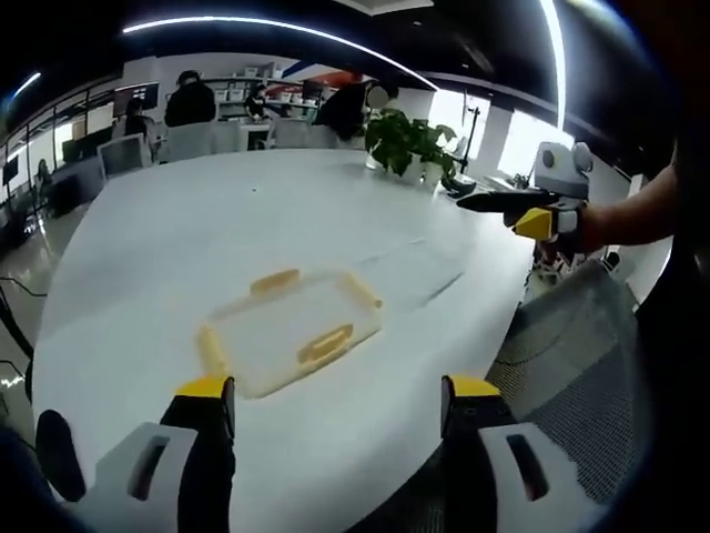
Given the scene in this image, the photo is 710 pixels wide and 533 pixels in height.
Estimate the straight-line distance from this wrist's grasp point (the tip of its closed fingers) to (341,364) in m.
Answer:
0.096

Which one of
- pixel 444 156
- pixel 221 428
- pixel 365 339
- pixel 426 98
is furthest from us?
pixel 426 98

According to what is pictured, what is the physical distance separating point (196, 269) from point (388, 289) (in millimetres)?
266

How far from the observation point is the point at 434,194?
81.0 cm

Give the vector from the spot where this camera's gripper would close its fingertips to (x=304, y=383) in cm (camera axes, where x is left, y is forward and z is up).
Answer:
(3.6, 6.3, -5.1)

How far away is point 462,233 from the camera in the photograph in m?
0.552

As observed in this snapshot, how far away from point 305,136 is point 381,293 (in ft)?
8.868

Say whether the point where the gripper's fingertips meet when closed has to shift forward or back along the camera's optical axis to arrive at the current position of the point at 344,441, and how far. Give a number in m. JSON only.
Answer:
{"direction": "forward", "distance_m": 0.025}

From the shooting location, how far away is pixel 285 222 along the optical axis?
41.7 cm

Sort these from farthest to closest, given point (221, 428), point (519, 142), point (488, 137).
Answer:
point (488, 137) > point (519, 142) > point (221, 428)

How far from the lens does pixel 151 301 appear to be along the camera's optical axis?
20.9 centimetres

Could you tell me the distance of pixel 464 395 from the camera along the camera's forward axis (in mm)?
83

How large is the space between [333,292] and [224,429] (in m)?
0.233

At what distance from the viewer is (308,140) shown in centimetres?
245.7

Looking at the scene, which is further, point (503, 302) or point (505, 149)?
point (505, 149)

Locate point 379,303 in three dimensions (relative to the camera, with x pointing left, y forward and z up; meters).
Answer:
(-0.039, 0.285, -0.043)

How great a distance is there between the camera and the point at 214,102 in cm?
166.9

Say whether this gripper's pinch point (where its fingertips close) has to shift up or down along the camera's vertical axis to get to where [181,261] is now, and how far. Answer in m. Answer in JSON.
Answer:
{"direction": "up", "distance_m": 0.061}

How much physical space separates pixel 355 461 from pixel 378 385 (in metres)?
0.077

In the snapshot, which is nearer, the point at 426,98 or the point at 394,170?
the point at 394,170

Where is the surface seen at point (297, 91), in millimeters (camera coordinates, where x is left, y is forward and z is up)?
(1199, 4366, 4229)

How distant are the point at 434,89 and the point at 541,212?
6.947 metres

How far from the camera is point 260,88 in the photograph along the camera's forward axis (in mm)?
3475

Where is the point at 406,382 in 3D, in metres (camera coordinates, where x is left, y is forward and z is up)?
(-0.057, 0.204, -0.110)

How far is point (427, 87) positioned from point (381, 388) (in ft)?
23.529

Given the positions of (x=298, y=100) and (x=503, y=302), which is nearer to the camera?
(x=503, y=302)

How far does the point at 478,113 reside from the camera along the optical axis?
1818 mm
